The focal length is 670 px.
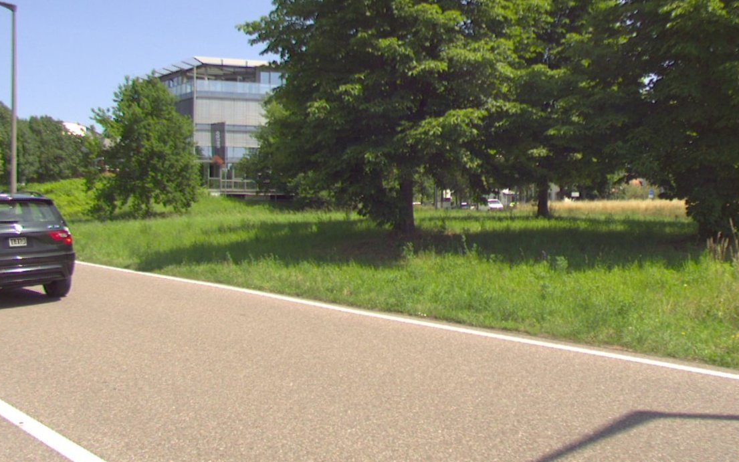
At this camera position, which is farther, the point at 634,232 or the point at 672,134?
the point at 634,232

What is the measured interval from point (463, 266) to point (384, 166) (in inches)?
103

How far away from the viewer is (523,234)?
17.1 m

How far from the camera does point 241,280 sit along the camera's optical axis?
12.6 m

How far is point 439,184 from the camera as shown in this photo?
1799 centimetres

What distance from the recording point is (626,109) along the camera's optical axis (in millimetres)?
14299

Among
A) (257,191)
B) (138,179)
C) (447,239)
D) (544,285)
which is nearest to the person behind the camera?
(544,285)

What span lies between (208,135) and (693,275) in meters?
65.1

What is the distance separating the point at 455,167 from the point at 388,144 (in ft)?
13.4

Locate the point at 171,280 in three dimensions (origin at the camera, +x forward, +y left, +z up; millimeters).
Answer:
(13519, 3815, -931)

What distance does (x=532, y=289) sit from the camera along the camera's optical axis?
10191 mm

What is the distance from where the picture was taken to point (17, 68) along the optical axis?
86.5ft

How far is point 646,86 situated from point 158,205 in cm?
4313

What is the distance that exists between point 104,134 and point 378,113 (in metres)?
34.8

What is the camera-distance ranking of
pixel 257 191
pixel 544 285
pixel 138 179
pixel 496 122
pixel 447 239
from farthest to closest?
pixel 257 191 > pixel 138 179 > pixel 447 239 > pixel 496 122 > pixel 544 285

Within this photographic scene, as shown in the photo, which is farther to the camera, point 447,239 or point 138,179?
point 138,179

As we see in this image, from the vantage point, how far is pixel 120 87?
47.5m

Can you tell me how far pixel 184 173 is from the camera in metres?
47.0

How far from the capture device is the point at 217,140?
67567mm

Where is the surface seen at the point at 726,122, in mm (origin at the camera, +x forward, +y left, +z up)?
(12003, -6777, 1983)

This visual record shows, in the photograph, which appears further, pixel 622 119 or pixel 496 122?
pixel 496 122

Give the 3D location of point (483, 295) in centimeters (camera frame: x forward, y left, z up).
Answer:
(889, -154, -85)

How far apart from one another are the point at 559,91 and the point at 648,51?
2.15 m
